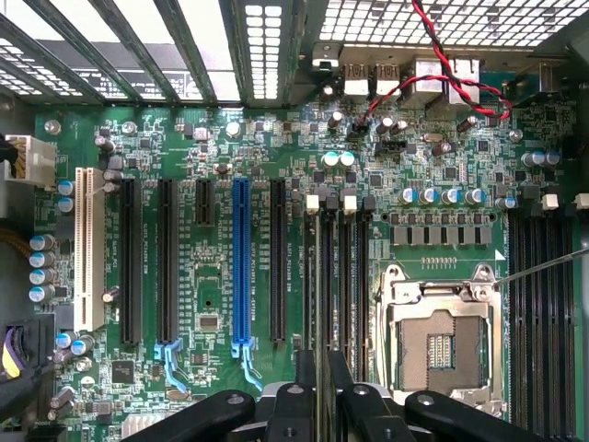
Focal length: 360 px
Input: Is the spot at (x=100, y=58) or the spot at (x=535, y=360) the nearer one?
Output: The spot at (x=100, y=58)
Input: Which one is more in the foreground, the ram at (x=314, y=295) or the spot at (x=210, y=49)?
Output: The spot at (x=210, y=49)
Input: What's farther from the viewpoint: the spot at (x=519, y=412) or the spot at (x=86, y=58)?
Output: The spot at (x=519, y=412)
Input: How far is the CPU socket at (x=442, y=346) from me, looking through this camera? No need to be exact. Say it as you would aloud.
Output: Twenty-one centimetres
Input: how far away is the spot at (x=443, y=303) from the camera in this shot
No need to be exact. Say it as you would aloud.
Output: Twenty-one centimetres
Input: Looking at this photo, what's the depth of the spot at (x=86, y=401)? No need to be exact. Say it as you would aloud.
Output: Twenty centimetres
